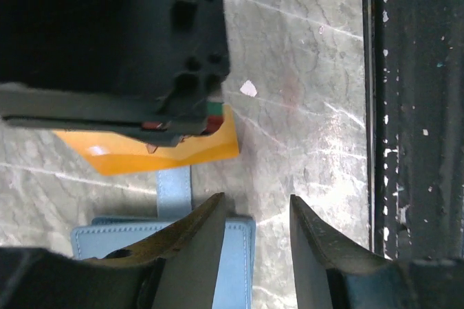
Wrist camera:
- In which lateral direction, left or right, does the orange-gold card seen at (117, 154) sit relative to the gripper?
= left
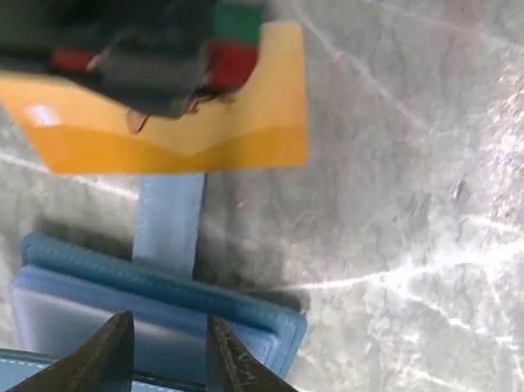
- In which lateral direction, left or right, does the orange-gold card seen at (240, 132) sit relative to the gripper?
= right
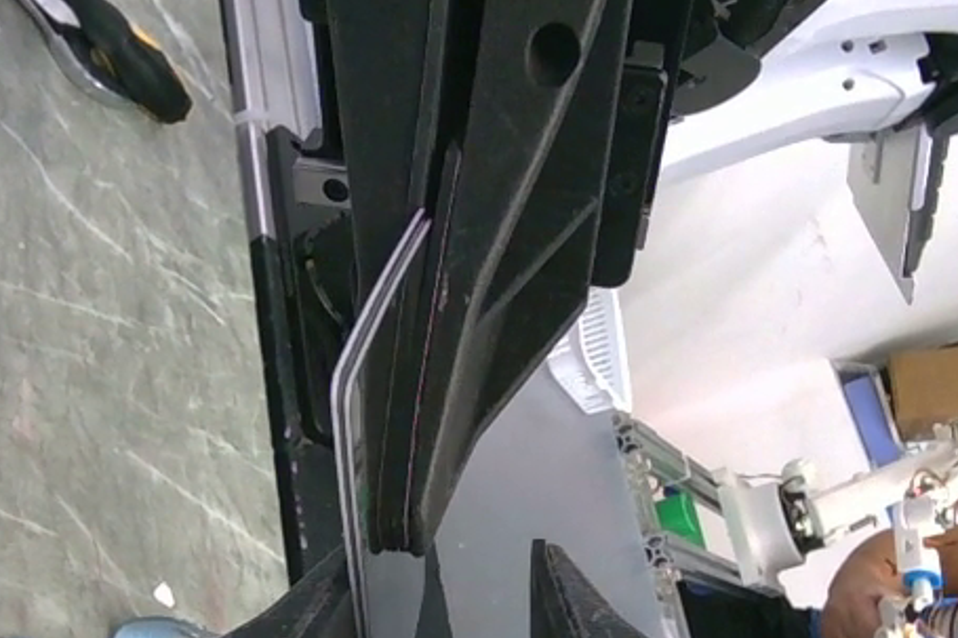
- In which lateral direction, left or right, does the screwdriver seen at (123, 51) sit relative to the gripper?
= left
